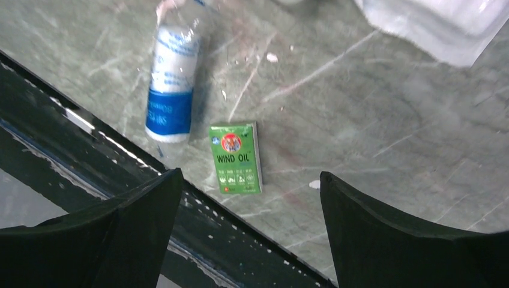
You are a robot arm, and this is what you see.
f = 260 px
max dimension of the blue-and-white tube ... 82 mm
width (the blue-and-white tube) ... 29 mm
the green box distance from viewpoint ... 199 mm
the white packet range from camera ... 148 mm
